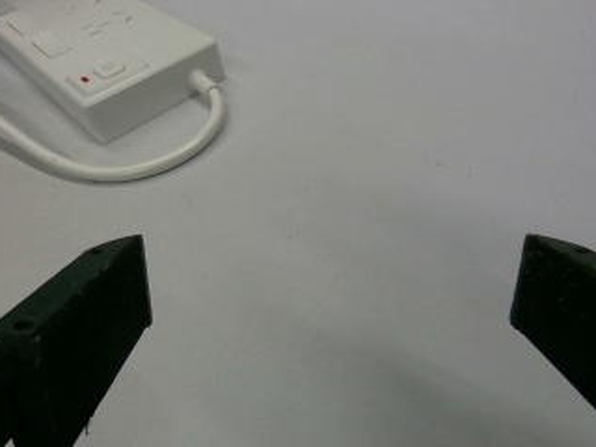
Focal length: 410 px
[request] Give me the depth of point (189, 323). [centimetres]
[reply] 14.7
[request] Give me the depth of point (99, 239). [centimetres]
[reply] 17.5
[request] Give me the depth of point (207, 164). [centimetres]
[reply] 20.0
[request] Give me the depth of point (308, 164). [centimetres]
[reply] 19.5
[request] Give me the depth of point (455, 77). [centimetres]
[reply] 23.2
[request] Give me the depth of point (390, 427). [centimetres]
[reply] 12.1
